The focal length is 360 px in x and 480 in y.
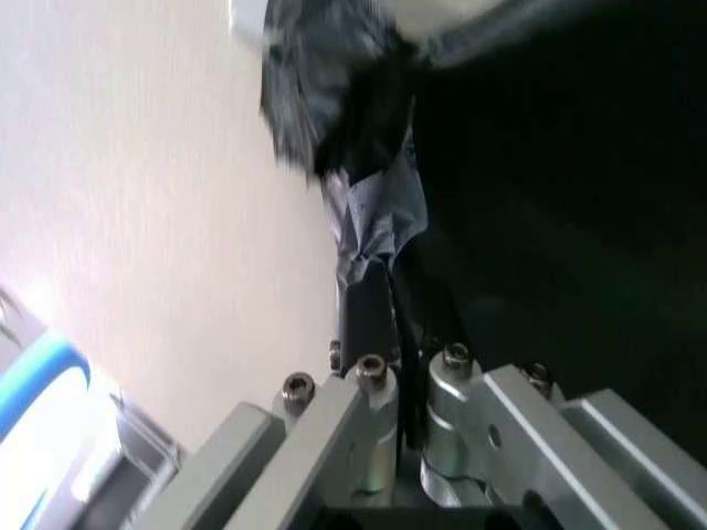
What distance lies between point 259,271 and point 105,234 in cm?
22.8

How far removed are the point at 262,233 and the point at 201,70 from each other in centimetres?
9.6

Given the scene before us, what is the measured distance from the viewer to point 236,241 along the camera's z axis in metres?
0.306

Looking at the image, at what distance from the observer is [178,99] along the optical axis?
0.261 m

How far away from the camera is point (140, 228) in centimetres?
36.8

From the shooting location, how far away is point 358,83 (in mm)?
132

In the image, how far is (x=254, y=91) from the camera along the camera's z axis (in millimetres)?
226

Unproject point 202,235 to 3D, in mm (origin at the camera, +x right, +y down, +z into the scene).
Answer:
(-132, -22, 324)

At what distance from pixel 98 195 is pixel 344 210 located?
356 mm

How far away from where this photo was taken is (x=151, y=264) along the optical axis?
0.393m

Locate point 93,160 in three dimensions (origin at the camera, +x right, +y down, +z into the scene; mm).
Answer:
(-251, -80, 350)

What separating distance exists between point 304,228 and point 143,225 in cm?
20.5

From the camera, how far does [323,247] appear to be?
262 mm

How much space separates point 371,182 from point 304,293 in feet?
0.561

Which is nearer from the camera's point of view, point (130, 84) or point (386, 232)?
point (386, 232)

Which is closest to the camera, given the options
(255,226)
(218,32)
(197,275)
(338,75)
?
(338,75)

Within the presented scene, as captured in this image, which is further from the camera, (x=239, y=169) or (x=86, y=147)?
(x=86, y=147)

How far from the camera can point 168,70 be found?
25.2 cm

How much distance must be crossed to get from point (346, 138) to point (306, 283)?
0.164 meters

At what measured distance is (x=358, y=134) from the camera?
0.134 meters

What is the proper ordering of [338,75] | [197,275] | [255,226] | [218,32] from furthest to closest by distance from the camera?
[197,275], [255,226], [218,32], [338,75]

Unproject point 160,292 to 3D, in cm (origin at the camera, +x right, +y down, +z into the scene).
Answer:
(-21.7, 2.0, 41.3)

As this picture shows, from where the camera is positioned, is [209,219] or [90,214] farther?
[90,214]
